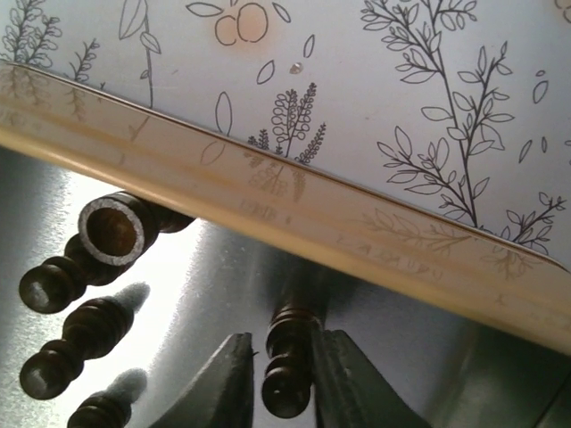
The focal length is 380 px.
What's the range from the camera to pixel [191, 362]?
approximately 11.3 centimeters

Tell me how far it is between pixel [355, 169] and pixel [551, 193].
approximately 5.0 centimeters

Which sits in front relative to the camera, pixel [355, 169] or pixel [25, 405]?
pixel [355, 169]

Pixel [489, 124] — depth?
approximately 9.4 centimeters

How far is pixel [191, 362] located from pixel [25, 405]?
approximately 6.0 centimeters

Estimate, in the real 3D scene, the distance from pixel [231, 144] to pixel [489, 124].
approximately 6.4 centimeters

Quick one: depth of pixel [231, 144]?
approximately 9.7 centimeters

